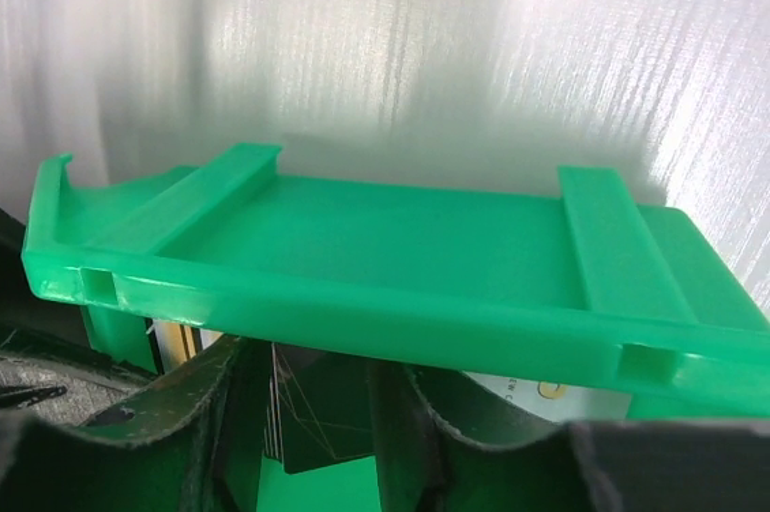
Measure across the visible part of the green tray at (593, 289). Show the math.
Real size ≈ 14.2 cm
Edges: (28, 232), (755, 306)
Size in the image = √((755 - 28)² + (306 - 232)²) = 731 px
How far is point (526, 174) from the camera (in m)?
0.149
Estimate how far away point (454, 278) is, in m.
0.105
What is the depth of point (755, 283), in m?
0.142
